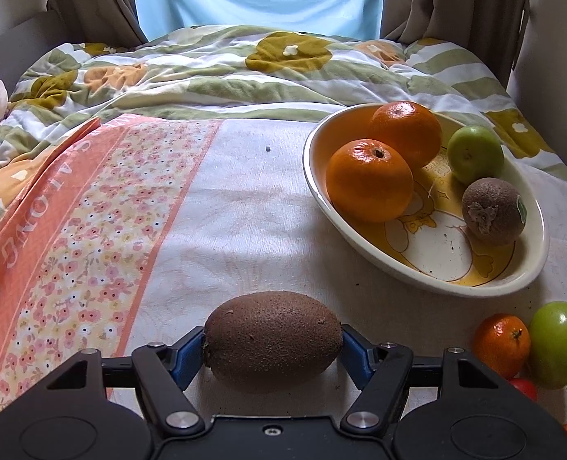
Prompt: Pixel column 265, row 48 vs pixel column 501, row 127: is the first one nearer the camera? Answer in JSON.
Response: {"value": false}

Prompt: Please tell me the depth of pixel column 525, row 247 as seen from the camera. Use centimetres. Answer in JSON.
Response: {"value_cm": 17.5}

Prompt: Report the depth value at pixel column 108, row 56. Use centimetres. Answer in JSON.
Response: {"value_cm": 94.3}

